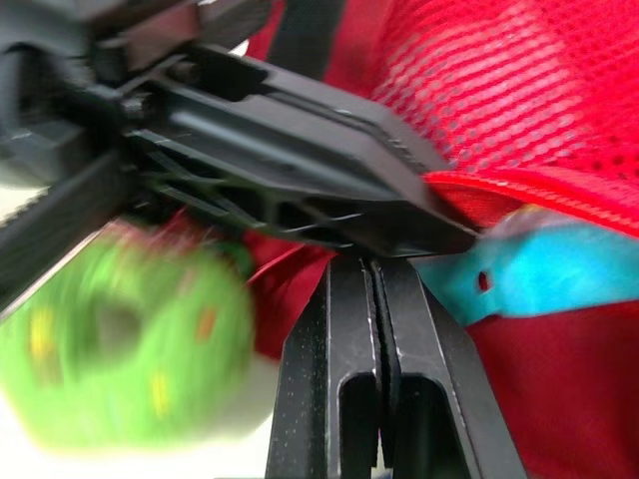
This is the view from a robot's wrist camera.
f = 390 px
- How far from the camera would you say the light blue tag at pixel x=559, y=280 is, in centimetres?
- 7.5 cm
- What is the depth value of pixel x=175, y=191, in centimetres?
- 8.3 cm
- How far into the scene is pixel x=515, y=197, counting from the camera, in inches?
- 2.7 in
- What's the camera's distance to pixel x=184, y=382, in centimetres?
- 9.5 cm
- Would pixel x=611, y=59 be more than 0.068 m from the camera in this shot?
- yes
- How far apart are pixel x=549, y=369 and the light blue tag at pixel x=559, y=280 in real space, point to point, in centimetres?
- 1.8 cm
